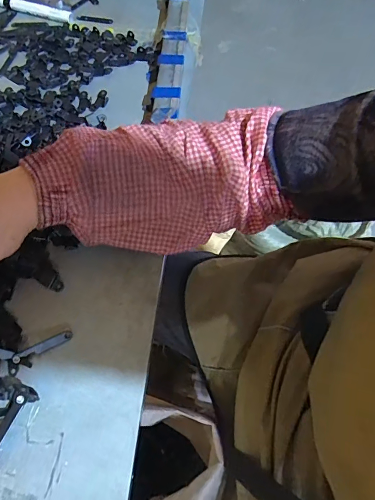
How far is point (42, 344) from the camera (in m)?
0.323
